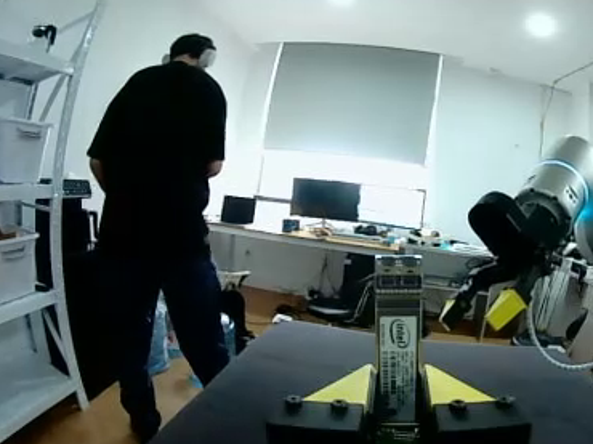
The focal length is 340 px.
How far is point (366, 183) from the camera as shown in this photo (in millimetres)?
3046

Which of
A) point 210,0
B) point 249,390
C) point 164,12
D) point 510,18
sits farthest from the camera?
point 210,0

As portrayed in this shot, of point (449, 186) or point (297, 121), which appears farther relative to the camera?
point (297, 121)

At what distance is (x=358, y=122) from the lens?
9.984 ft

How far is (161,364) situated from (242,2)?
2.673 metres

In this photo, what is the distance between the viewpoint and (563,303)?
1763mm

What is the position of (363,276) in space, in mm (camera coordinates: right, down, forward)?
(479, 397, 2400)

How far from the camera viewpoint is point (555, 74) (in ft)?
7.319

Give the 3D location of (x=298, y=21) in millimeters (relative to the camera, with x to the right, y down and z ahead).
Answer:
(-100, -1795, 2687)

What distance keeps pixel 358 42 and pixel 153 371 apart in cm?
315.9

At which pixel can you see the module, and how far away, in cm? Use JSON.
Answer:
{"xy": [398, 322], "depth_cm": 10.4}

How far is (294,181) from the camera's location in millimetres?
2982

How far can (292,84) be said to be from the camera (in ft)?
10.614

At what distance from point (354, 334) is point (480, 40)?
8.882 feet

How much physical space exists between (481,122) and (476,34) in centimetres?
87.4

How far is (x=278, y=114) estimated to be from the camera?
329.6cm

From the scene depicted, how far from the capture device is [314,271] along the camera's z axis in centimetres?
319.1

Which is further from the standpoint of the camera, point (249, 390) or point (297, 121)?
point (297, 121)
